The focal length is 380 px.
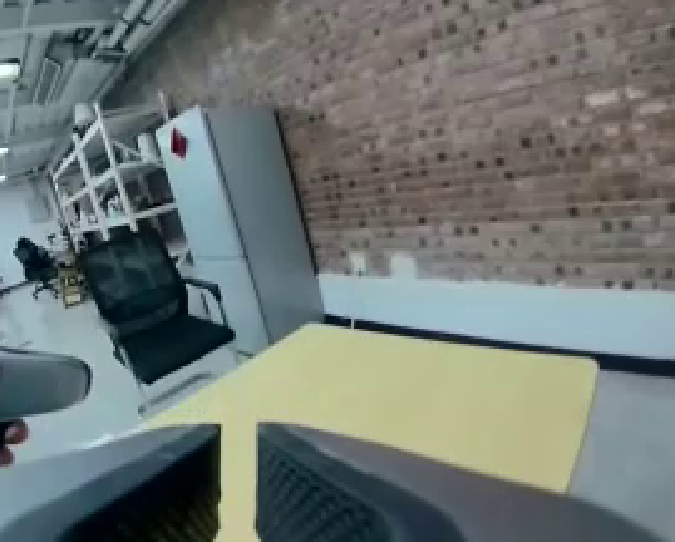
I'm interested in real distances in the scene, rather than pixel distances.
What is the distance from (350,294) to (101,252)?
1.444 m

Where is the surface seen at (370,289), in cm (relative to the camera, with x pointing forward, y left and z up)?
(224.5, -19.0, -11.0)

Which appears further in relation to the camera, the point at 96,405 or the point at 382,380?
the point at 96,405

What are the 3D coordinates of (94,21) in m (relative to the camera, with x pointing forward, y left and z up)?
(2.090, 1.756, 1.903)

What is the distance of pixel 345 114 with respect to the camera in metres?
1.879

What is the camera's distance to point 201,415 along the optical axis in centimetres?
60.4

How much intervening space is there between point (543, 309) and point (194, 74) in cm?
266.6

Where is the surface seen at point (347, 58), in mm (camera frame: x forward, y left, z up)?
(1737, -87, 1046)

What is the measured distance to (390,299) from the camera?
7.172 ft

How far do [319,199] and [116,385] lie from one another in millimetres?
1845

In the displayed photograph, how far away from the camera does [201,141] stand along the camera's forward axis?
1737 mm

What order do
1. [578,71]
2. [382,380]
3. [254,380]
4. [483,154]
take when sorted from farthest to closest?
[483,154] > [578,71] > [254,380] > [382,380]

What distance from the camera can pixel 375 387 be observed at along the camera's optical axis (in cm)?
61.5

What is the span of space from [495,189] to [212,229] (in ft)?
4.630

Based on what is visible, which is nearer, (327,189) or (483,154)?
(483,154)

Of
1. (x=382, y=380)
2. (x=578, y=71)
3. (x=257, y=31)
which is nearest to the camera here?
(x=382, y=380)

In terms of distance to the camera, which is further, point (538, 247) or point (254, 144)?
point (254, 144)

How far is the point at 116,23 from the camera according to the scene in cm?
220.5

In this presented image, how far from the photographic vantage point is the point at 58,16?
1889 mm

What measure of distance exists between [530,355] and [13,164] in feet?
18.241

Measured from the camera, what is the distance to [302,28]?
1800 millimetres

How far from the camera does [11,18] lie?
164.0cm

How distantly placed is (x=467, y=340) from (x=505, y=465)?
5.356 ft
